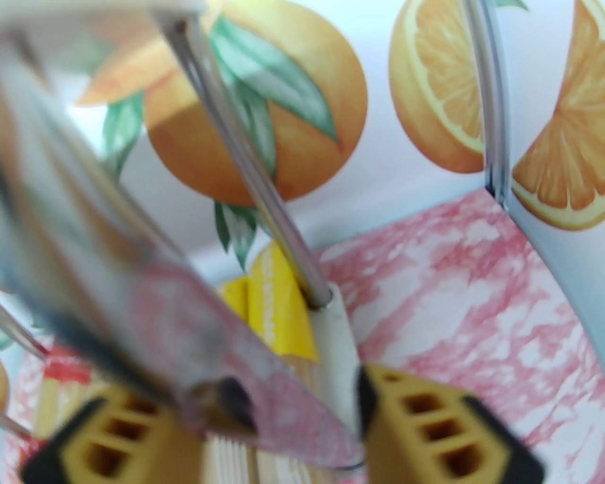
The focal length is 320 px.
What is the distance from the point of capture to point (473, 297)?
11.75 inches

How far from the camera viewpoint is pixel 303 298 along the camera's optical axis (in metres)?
0.280

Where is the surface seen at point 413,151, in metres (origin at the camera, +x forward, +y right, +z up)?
(0.386, 0.173, 0.104)

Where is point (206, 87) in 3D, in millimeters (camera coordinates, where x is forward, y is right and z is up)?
(169, -45, 83)

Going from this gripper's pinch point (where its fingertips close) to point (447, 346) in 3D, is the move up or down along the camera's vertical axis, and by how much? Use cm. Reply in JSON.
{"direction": "down", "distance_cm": 7.1}

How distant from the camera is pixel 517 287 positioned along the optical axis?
10.84 inches

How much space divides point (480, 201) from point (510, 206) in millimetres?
81

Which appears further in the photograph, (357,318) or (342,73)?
(357,318)

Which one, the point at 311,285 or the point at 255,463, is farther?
the point at 311,285

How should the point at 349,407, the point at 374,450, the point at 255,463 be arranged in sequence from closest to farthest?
the point at 374,450 → the point at 255,463 → the point at 349,407

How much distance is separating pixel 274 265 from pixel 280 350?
0.302ft

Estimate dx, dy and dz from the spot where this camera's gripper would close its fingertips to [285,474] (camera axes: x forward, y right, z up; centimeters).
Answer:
(6.2, -0.1, -10.6)

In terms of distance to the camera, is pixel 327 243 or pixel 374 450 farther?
pixel 327 243

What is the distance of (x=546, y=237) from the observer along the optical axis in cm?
31.8

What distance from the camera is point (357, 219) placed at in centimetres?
44.6

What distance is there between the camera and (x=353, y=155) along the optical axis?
15.27 inches

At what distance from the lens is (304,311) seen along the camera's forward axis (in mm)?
260

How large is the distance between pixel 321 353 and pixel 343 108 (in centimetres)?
26.8

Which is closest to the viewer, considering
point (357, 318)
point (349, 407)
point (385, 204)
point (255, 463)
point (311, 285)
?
point (255, 463)

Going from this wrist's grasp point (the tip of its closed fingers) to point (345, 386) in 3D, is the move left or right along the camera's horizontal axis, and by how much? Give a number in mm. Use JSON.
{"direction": "right", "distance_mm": 47}

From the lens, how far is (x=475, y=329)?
0.272 meters

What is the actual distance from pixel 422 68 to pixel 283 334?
331mm

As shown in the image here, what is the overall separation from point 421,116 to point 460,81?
0.078 metres

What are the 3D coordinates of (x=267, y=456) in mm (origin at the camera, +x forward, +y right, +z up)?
(174, -11, -158)

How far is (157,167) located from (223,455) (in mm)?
340

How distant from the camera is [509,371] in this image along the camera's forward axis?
21.9cm

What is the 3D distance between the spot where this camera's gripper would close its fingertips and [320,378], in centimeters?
14.3
